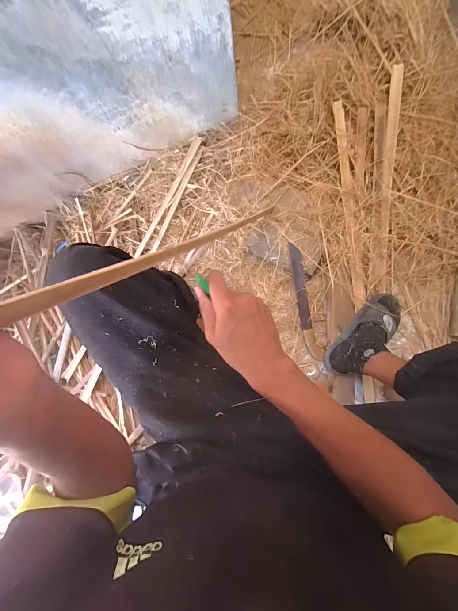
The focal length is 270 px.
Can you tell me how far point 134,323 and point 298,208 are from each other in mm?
588

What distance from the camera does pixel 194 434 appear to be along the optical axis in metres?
0.396

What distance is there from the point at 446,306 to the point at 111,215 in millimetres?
1017

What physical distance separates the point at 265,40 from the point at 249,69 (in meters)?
0.131

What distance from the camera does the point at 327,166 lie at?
0.778m

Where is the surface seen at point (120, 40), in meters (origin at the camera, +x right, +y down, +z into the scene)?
(-0.216, -0.529, 0.546)

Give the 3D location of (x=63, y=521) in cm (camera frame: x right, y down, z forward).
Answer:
(-14.8, 19.4, 24.6)

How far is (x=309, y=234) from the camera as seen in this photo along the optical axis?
75.0 cm

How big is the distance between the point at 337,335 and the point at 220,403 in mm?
435

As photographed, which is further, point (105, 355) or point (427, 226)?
point (427, 226)

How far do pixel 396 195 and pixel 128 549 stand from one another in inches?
36.59

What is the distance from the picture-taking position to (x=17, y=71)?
521 millimetres

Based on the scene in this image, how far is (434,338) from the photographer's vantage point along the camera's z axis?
74.0 centimetres

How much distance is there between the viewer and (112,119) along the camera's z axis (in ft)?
2.271

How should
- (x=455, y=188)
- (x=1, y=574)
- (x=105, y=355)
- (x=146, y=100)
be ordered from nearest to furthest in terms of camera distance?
(x=1, y=574), (x=105, y=355), (x=146, y=100), (x=455, y=188)

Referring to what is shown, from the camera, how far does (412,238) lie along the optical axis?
75.2 cm

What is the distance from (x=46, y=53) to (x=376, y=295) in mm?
890

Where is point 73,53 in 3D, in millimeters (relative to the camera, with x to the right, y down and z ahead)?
(-304, -493, 536)

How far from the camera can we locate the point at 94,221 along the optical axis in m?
0.868

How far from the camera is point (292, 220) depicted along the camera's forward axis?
0.752m

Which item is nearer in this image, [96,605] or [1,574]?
[96,605]

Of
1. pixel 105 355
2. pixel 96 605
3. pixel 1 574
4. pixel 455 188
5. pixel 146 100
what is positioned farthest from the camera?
pixel 455 188

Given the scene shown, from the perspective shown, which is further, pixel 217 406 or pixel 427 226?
pixel 427 226
